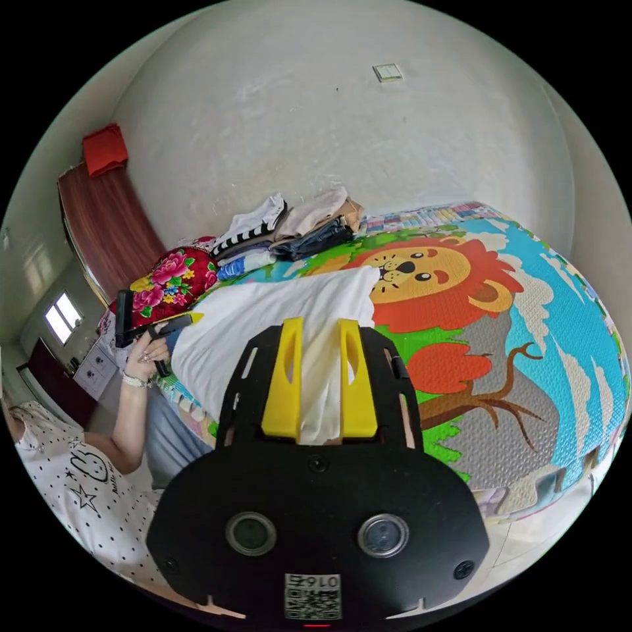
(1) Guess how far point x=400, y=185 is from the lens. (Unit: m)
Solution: It's about 0.832 m away.
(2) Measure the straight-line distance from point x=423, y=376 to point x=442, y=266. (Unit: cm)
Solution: It comes to 30.2 cm.
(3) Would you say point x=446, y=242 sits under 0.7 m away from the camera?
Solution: yes
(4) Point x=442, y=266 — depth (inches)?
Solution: Depth: 15.0 in.
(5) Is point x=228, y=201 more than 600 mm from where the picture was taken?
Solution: yes
